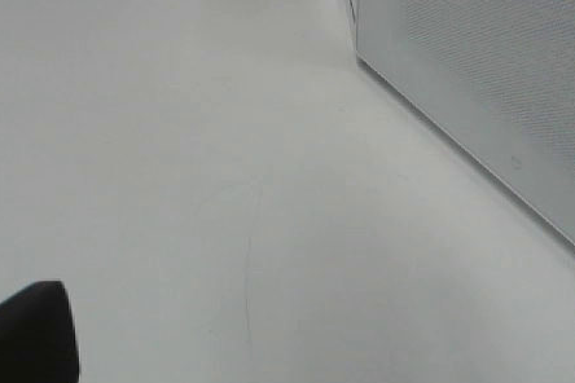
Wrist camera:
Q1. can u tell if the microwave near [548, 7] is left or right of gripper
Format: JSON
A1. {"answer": "right"}

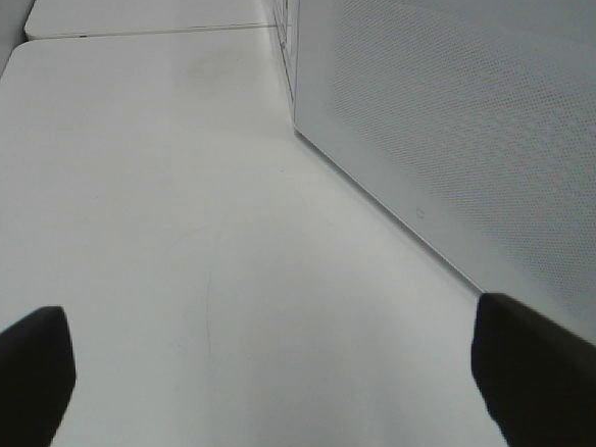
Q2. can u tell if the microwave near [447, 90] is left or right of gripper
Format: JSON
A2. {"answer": "right"}

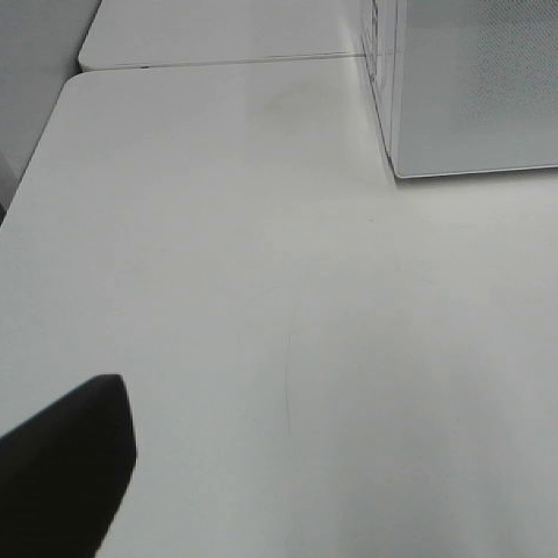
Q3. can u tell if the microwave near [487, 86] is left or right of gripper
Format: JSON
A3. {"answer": "right"}

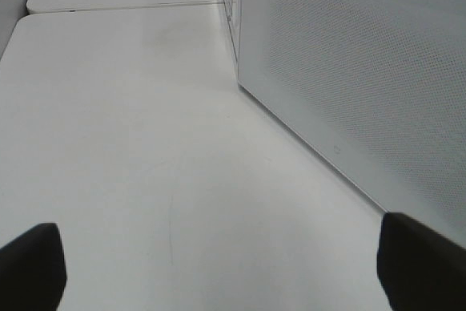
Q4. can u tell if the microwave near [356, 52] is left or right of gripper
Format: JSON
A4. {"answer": "right"}

